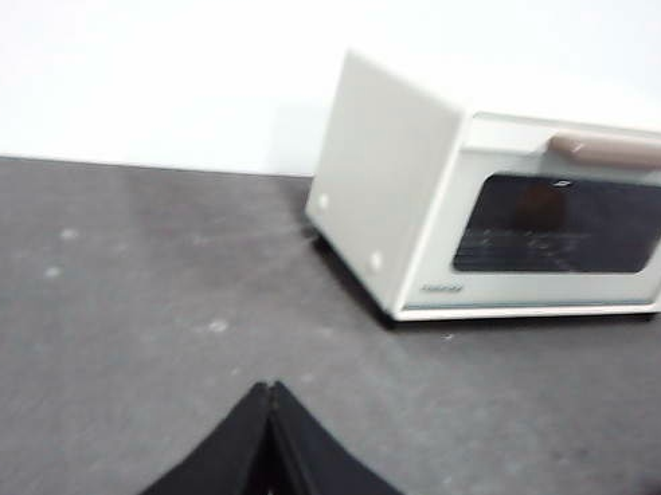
How far forward is the handle, measured from the fingertips along where the gripper points?
A. 33 cm
B. 63 cm

A.

Must the jaws be moved left so they line up with the handle?
A. No
B. Yes

A.

